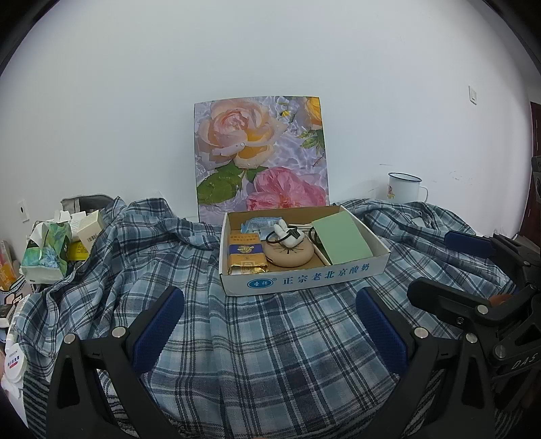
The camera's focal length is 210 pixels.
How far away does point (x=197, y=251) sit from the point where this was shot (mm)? Depth: 350 mm.
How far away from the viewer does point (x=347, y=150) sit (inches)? It's roughly 21.4 in from the lens.
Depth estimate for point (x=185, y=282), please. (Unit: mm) Around 284 mm.
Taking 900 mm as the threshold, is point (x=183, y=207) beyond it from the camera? Nope
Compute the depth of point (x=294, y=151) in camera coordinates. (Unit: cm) Depth: 44.1 cm.
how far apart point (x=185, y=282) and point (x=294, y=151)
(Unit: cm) 34.8 cm or so.
